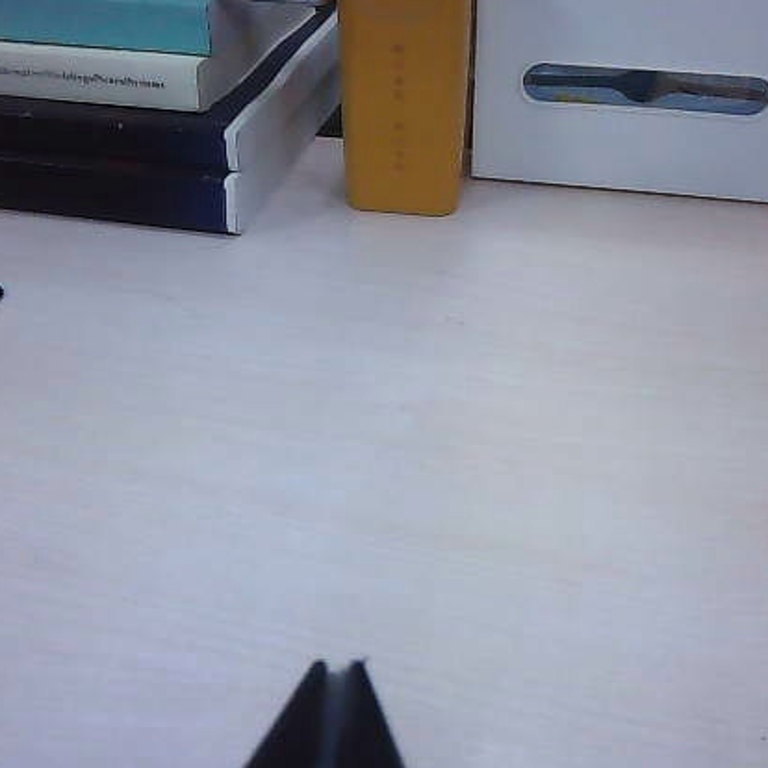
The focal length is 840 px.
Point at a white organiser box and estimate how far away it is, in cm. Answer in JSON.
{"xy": [702, 52], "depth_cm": 40.7}
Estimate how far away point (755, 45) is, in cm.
40.1
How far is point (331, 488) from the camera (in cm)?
28.4
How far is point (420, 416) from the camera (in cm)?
31.2
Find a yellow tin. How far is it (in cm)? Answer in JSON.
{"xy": [405, 52], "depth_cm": 39.1}
